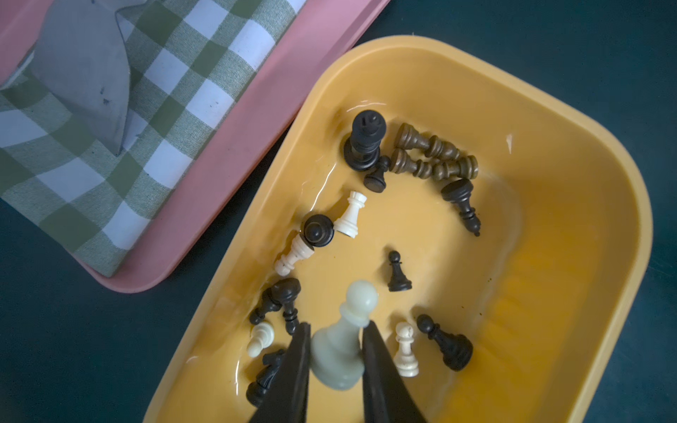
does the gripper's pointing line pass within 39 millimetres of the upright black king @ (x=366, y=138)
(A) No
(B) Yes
A
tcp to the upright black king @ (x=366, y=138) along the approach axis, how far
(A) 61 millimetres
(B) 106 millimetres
A
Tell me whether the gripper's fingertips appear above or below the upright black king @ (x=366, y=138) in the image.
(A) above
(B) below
B
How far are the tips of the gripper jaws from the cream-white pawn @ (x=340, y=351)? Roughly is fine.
12 millimetres
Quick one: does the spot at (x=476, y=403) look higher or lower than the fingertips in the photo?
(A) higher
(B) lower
B
